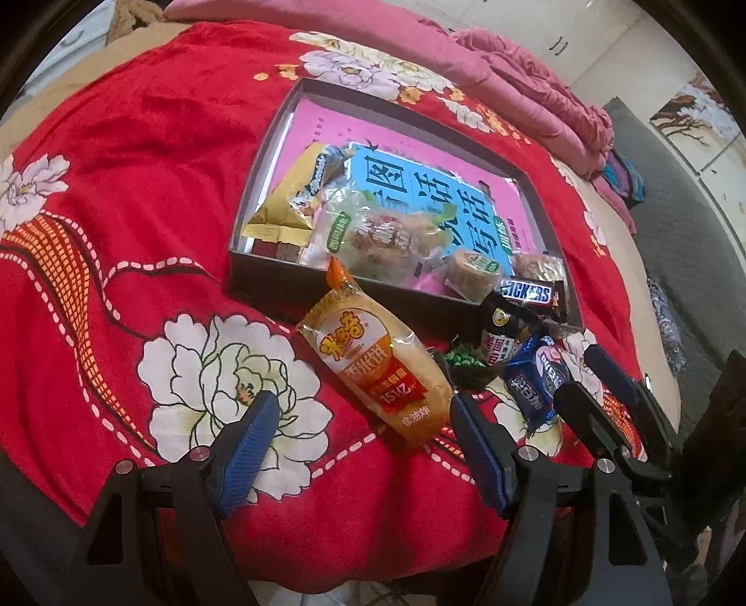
Width-wise, the orange pack comes in at 0.04m.
Looking at the box and the orange pack, what sits nearer the lens is the orange pack.
The distance of the box at (261, 186) from the orange pack at (377, 368) is about 0.14m.
